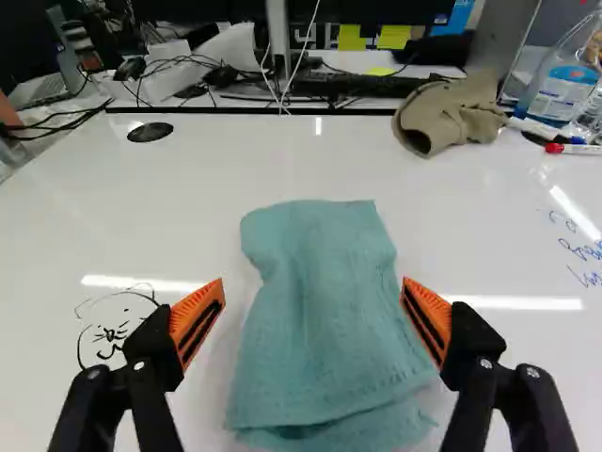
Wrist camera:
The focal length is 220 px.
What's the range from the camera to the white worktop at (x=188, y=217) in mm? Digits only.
305
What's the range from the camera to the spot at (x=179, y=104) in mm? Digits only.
544
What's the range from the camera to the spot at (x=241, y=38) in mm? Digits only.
605
